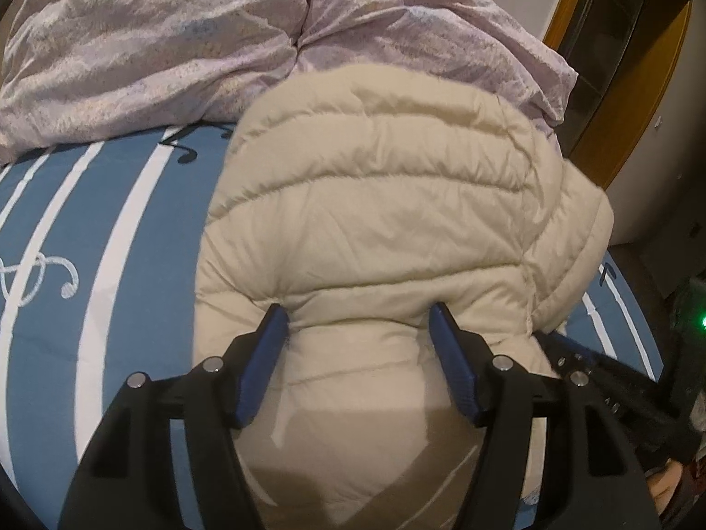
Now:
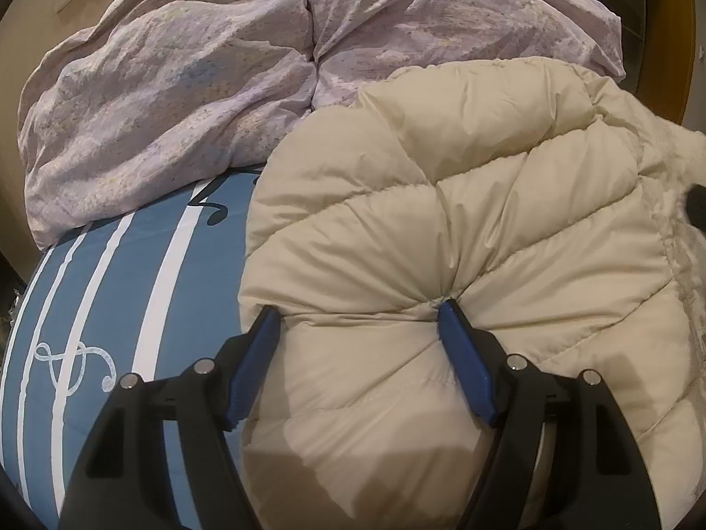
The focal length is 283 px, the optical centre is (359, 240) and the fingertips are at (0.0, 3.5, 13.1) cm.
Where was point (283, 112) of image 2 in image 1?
[260, 83]
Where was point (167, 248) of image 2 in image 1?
[137, 177]
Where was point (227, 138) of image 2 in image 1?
[208, 93]
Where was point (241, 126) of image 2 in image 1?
[223, 86]
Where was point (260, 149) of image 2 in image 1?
[233, 110]
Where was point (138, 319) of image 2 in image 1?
[105, 235]
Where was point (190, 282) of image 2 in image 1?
[159, 210]
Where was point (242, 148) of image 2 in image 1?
[218, 105]
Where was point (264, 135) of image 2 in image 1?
[240, 99]
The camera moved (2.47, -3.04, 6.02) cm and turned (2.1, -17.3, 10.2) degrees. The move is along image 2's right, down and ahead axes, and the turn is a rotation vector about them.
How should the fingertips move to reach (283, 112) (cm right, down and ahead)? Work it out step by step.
Match in image 1: (260, 83)
Lens distortion: too large to triangulate
Depth: about 30.1 cm
Right of the camera: about -9.0 cm
Down from the camera: about -15.1 cm
From the fingertips = (right, down, depth) - fingertips = (-9.0, -15.1, 30.1) - (0.0, 3.5, 13.1) = (-9.0, -18.6, 17.0) cm
Would closing now pinch that exact spot? no
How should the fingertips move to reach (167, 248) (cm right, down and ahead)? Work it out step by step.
Match in image 1: (137, 177)
Lens distortion: too large to triangulate
Depth: about 24.0 cm
Right of the camera: about -19.7 cm
Down from the camera: about 0.8 cm
From the fingertips = (right, down, depth) - fingertips = (-19.7, 0.8, 24.0) - (0.0, 3.5, 13.1) = (-19.7, -2.7, 10.9) cm
Would closing now pinch that exact spot? no
